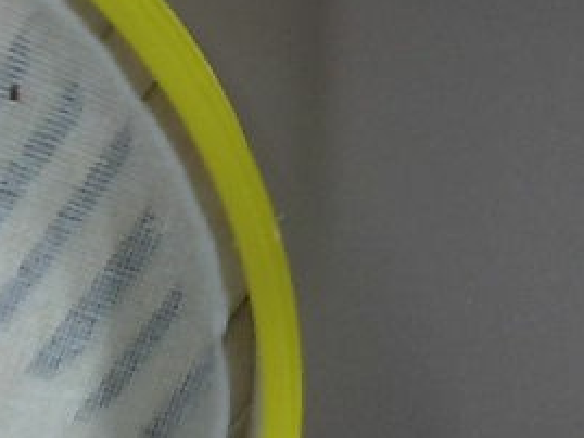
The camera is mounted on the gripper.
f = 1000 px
am i right that point (400,430) is further from camera than point (233,389)
(Y/N)
=> Y
What is the distance between the camera and point (391,224)?
=> around 9.1 inches
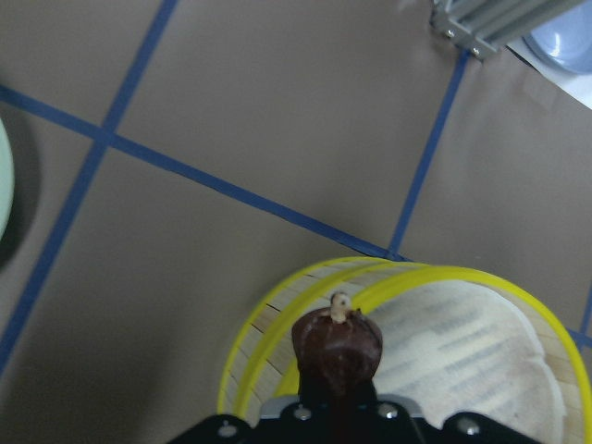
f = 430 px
am i right that point (367,240) is further from camera than point (164,371)
(Y/N)
=> Y
What is the distance between the camera and point (286,117)?
=> around 13.5 inches
